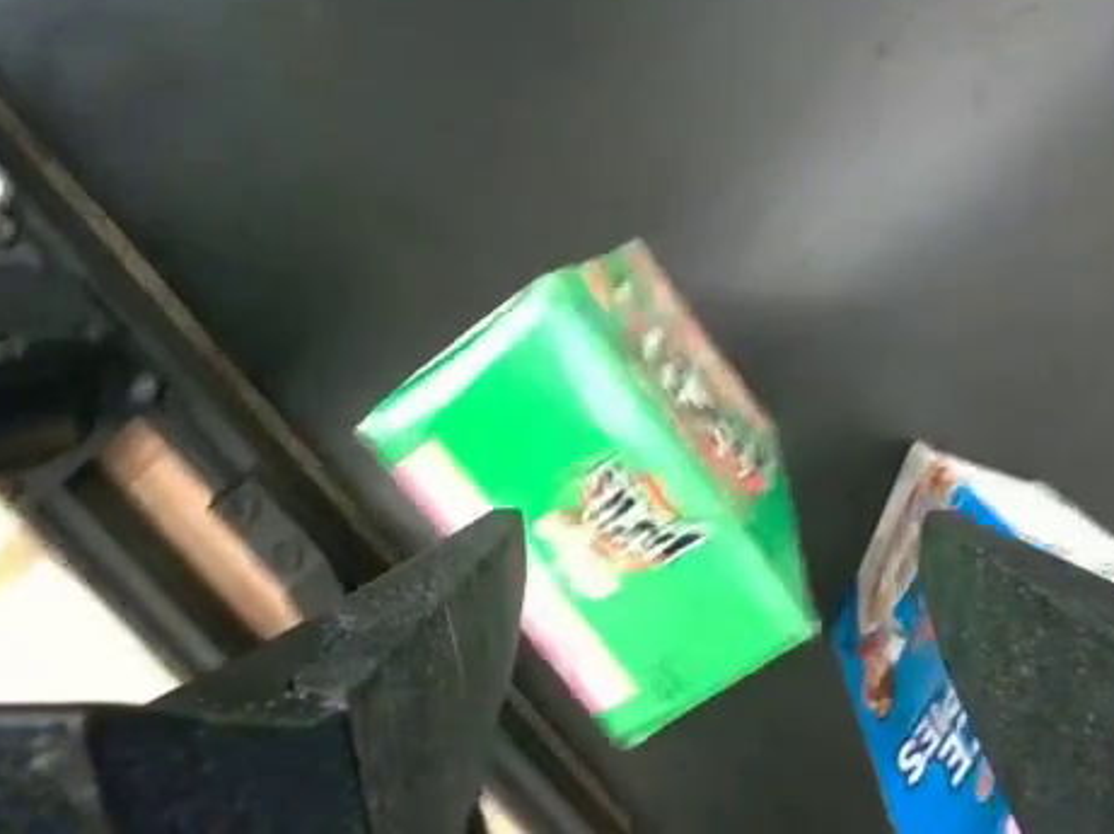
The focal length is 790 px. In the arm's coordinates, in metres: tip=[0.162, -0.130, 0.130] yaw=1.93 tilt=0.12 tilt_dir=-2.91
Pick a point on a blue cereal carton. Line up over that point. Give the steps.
Blue cereal carton: pixel (946, 798)
Where the gripper would land: (711, 481)
Error right in the image ≈ 0.050 m
Error up in the image ≈ -0.072 m
Image right, in the arm's axes = (cos(yaw), sin(yaw)) = (cos(1.93), sin(1.93)) = (-0.352, 0.936)
Image up, in the arm's axes = (-sin(yaw), cos(yaw)) = (-0.936, -0.352)
Move = error right * image right + error up * image up = 0.050 * (-0.352, 0.936) + (-0.072) * (-0.936, -0.352) = (0.050, 0.072) m
New position = tip + move = (0.162, -0.130) + (0.050, 0.072) = (0.212, -0.058) m
Distance to move = sqrt(0.050^2 + 0.072^2) = 0.088 m
Lined up before the move (within 0.02 m)? 0.088 >= 0.02, so no
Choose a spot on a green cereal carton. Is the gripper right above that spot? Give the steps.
Green cereal carton: pixel (585, 421)
Where the gripper would land: (711, 481)
Error right in the image ≈ -0.021 m
Error up in the image ≈ 0.011 m
Image right, in the arm's axes = (cos(yaw), sin(yaw)) = (cos(1.93), sin(1.93)) = (-0.352, 0.936)
Image up, in the arm's axes = (-sin(yaw), cos(yaw)) = (-0.936, -0.352)
Move = error right * image right + error up * image up = -0.021 * (-0.352, 0.936) + 0.011 * (-0.936, -0.352) = (-0.003, -0.024) m
New position = tip + move = (0.162, -0.130) + (-0.003, -0.024) = (0.159, -0.154) m
Distance to move = sqrt((-0.003)^2 + (-0.024)^2) = 0.024 m
Lined up (within 0.02 m)? 0.024 >= 0.02, so no
